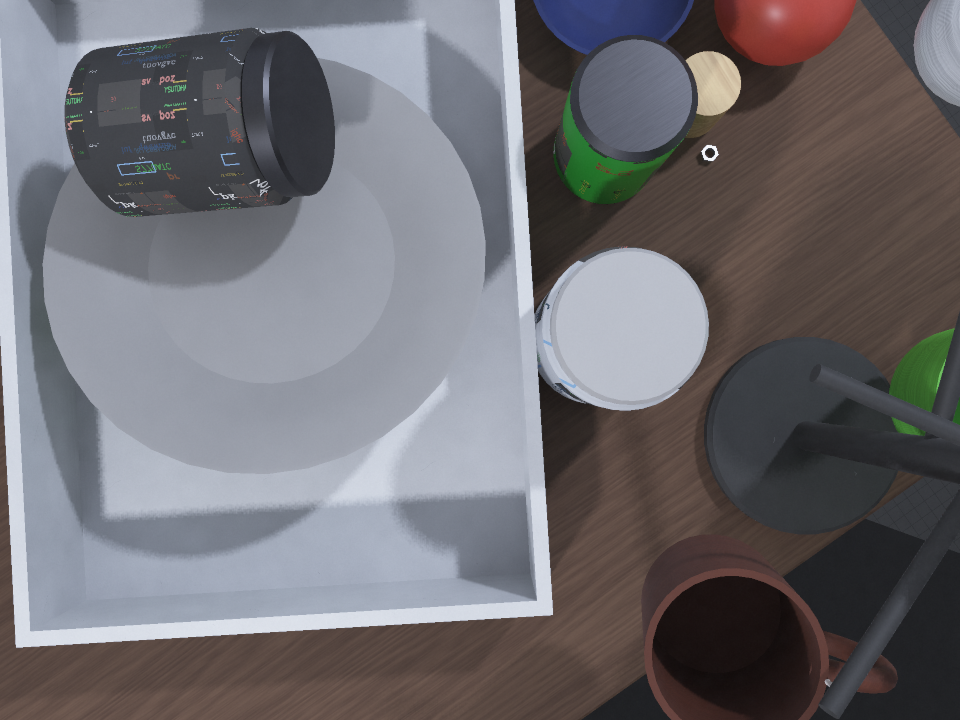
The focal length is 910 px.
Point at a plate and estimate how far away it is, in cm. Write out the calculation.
Position in the image: (277, 298)
Opposite edges: (68, 370), (475, 195)
Span in pixels = √((475 − 68)² + (370 − 195)²) = 443 px
Real span ≈ 24.6 cm
Depth = focal length × real span / span in pixels = 910 × 24.6 / 443 = 50.5 cm
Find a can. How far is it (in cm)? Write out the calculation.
Position in the image: (623, 117)
Opposite edges: (573, 79), (667, 157)
Span in pixels = √((667 − 573)² + (157 − 79)²) = 122 px
Real span ≈ 6.3 cm
Depth = focal length × real span / span in pixels = 910 × 6.3 / 122 = 47.0 cm
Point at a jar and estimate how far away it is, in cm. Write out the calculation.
Position in the image: (201, 122)
Opposite edges: (68, 141), (332, 108)
Span in pixels = √((332 − 68)² + (141 − 108)²) = 266 px
Real span ≈ 13.4 cm
Depth = focal length × real span / span in pixels = 910 × 13.4 / 266 = 45.8 cm
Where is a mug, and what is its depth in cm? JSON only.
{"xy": [737, 637], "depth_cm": 44.9}
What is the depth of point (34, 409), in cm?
52.9
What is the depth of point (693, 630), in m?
0.452
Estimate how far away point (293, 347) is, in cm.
52.2
